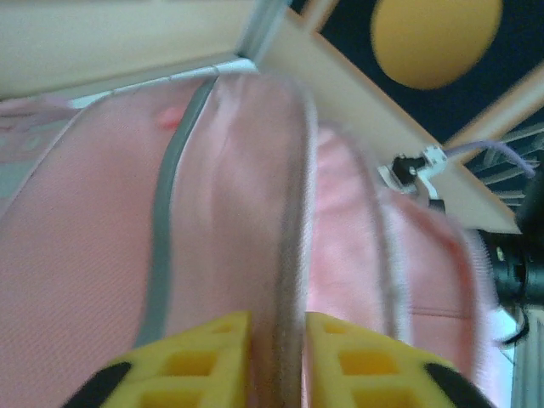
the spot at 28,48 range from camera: 0.365 metres.
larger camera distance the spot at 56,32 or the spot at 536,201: The spot at 56,32.
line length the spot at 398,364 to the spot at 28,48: 0.465 metres.
